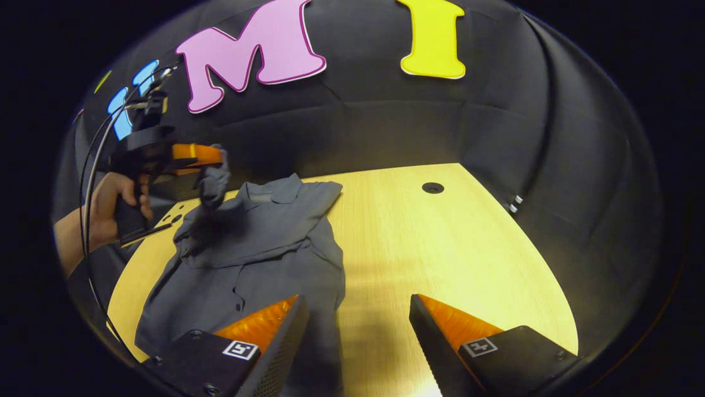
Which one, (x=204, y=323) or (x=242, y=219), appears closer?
(x=204, y=323)

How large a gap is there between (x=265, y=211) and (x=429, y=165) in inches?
19.69

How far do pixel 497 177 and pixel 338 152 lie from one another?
1.749 ft

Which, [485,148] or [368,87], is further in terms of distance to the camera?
[485,148]

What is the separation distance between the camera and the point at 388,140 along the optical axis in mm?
527

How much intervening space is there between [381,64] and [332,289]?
0.50m

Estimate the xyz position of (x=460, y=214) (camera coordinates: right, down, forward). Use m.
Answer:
(0.228, 0.035, 0.387)

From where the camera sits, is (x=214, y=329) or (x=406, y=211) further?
(x=406, y=211)

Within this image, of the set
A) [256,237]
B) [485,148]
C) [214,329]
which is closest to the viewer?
[214,329]

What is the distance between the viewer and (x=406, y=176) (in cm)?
56.1

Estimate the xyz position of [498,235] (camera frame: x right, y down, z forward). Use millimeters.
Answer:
(280, 74, 315)

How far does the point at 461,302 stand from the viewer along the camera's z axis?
222 millimetres

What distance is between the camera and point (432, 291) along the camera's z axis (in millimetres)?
250

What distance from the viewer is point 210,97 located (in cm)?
34.9

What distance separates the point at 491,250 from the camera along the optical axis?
288 mm

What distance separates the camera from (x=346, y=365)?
0.554 feet

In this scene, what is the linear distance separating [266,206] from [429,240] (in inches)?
15.98

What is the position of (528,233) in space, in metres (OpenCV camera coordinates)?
(0.627, 0.127, 0.518)

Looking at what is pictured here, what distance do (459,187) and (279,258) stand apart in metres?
0.46

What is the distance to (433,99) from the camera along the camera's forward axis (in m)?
0.42

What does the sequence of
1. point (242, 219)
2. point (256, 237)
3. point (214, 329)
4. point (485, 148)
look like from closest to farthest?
1. point (214, 329)
2. point (256, 237)
3. point (242, 219)
4. point (485, 148)

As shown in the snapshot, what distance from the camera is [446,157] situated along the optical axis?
1.899 feet

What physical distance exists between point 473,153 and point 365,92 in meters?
0.39
